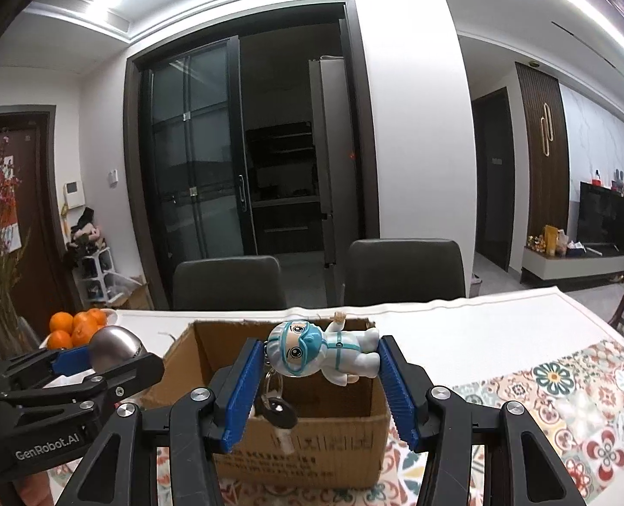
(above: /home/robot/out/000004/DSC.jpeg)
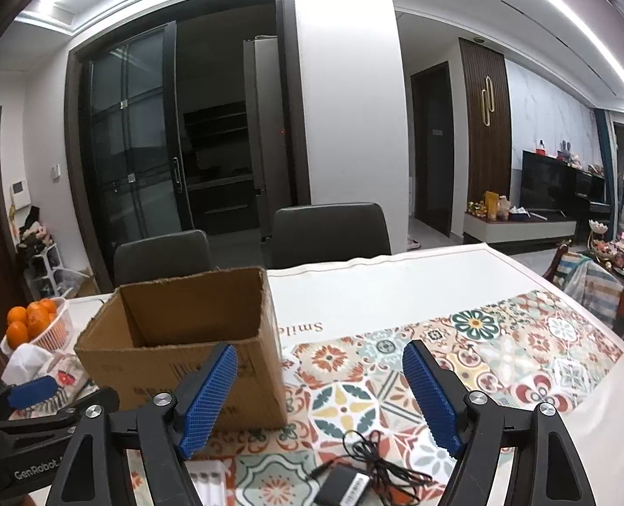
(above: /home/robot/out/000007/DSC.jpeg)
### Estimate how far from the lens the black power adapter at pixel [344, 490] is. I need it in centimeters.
16.3 cm

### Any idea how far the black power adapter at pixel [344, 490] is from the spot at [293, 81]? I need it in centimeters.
152.1 cm

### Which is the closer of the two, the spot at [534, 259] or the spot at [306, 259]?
the spot at [306, 259]

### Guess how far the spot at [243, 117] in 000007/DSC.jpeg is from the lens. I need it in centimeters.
295.0 cm

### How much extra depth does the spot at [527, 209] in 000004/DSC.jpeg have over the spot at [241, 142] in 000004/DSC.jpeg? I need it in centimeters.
55.0 cm

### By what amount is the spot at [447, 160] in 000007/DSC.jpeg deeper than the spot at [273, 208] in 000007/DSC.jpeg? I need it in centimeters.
95.9 cm

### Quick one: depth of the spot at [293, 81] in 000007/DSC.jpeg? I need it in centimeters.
118.5 cm

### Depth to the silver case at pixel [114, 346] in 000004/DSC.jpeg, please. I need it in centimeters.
11.9 cm

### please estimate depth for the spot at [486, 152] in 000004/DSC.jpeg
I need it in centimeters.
265.5 cm

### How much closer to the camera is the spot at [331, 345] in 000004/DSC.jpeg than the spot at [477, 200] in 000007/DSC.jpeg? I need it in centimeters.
226.5 cm

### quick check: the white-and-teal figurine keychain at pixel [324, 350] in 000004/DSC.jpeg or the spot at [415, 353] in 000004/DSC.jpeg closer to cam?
the white-and-teal figurine keychain at pixel [324, 350] in 000004/DSC.jpeg

